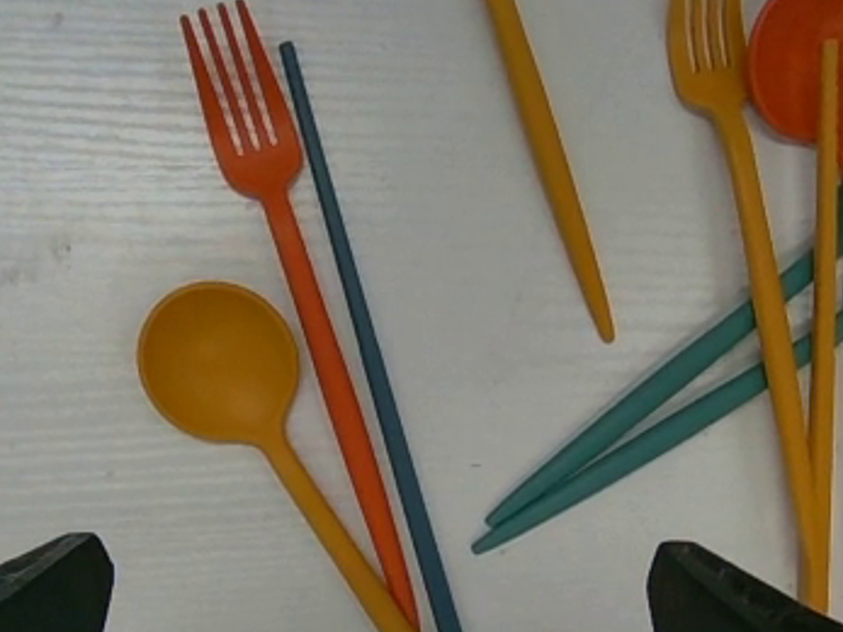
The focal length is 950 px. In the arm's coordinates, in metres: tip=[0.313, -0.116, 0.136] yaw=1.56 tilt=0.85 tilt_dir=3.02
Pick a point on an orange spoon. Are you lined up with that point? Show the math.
Orange spoon: pixel (819, 8)
Going straight down, the gripper lands at: (337, 493)
Gap right in the image ≈ 0.129 m
Gap up in the image ≈ 0.134 m
Image right, in the arm's axes = (cos(yaw), sin(yaw)) = (cos(1.56), sin(1.56)) = (0.011, 1.000)
Image up, in the arm's axes = (-sin(yaw), cos(yaw)) = (-1.000, 0.011)
Move = gap right × image right + gap up × image up = 0.129 × (0.011, 1.000) + 0.134 × (-1.000, 0.011) = (-0.133, 0.130) m
Target = tip + move = (0.313, -0.116) + (-0.133, 0.130) = (0.180, 0.014) m
Length of the move = √((-0.133)² + 0.130²) = 0.186 m
Lined up (within 0.02 m)? 0.186 ≥ 0.02, so no
